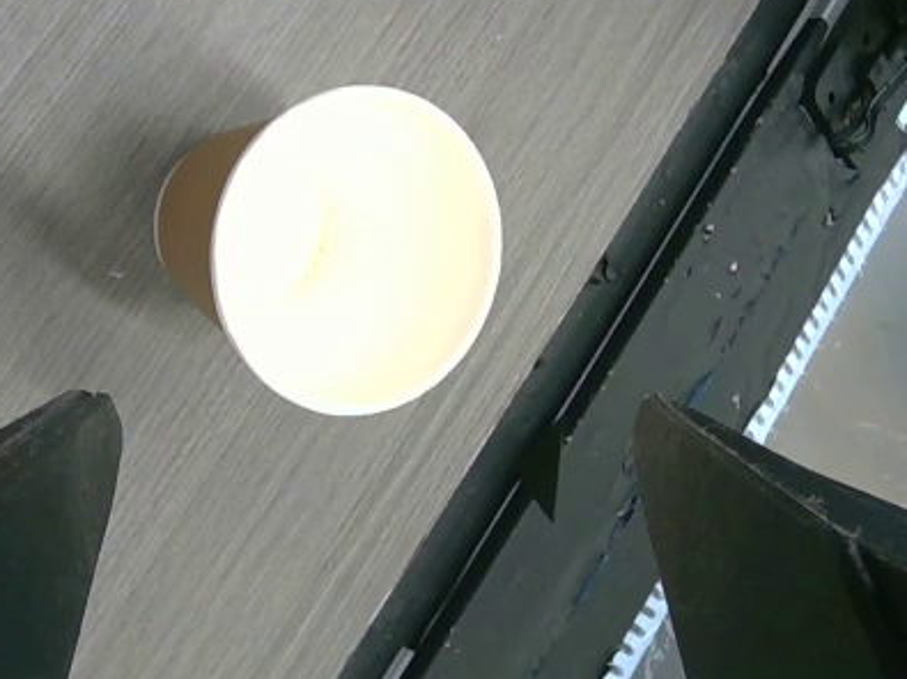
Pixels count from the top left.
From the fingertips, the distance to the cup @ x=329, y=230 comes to 7.4in.
